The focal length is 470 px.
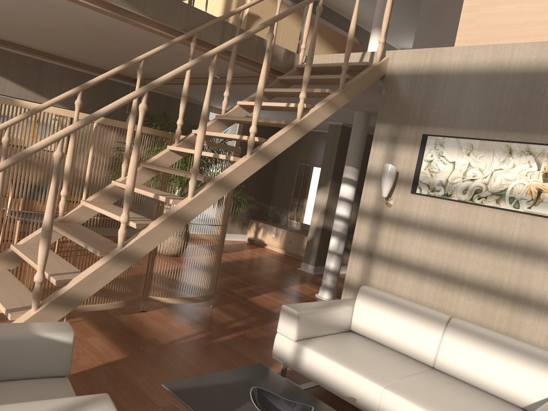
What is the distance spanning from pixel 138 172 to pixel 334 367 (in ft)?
6.79

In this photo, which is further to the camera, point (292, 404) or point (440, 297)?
point (440, 297)

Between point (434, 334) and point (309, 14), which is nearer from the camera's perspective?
point (434, 334)

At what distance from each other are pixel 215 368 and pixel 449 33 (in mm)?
6661

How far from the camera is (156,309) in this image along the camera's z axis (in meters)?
4.47

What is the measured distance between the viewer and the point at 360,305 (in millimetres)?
3597

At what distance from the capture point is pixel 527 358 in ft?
9.14

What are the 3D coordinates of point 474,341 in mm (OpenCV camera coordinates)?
(1270, 857, 2998)

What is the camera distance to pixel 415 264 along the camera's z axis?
3827 mm

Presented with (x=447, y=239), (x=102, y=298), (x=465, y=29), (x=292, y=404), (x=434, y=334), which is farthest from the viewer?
(x=102, y=298)

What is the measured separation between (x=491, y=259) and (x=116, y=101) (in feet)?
8.95

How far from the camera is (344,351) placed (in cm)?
312

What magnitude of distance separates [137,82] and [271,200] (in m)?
6.34

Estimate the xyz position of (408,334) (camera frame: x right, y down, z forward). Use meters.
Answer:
(0.93, 0.89, 3.29)

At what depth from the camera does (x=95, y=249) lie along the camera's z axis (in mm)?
2746

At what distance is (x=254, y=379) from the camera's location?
2684 mm

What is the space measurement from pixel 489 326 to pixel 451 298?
1.07 ft

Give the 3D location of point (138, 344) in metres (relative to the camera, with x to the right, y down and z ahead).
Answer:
(-1.02, 1.06, 3.59)

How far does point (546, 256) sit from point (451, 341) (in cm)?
86

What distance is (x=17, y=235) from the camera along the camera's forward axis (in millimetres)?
3439

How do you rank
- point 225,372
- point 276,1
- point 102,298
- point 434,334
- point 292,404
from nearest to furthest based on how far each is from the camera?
point 292,404
point 225,372
point 434,334
point 102,298
point 276,1

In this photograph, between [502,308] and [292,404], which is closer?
[292,404]

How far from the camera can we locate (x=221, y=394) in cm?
244
